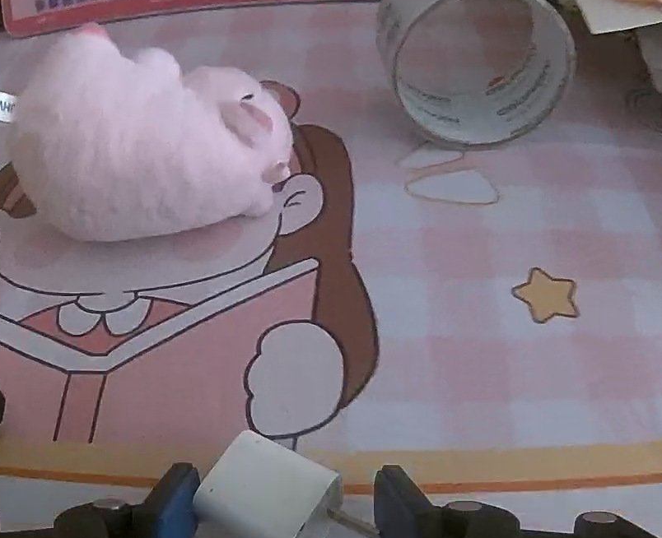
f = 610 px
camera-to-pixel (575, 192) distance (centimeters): 25.6
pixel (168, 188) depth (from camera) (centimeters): 21.4
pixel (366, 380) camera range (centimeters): 19.7
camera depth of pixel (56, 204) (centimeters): 21.2
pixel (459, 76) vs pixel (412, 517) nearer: pixel (412, 517)
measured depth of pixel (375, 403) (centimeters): 19.1
